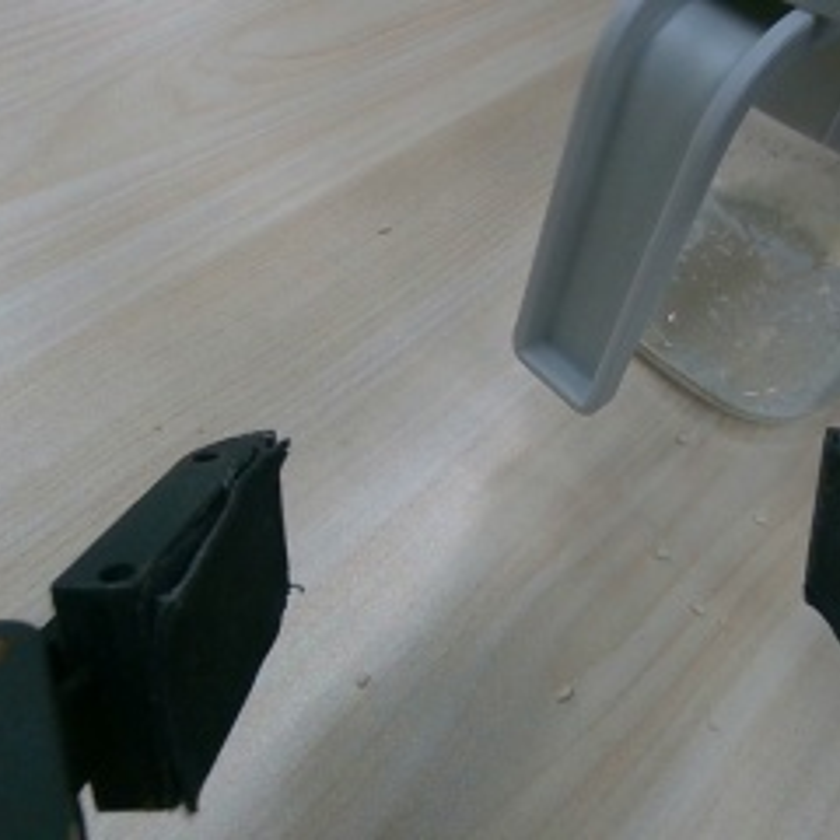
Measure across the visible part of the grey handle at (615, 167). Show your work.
True span ≈ 2.2 cm
Opposite edges: (568, 140), (695, 213)
Span in pixels = √((695 - 568)² + (213 - 140)²) = 146 px
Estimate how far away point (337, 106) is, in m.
0.224
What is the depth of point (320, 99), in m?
0.225
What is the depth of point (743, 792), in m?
0.129
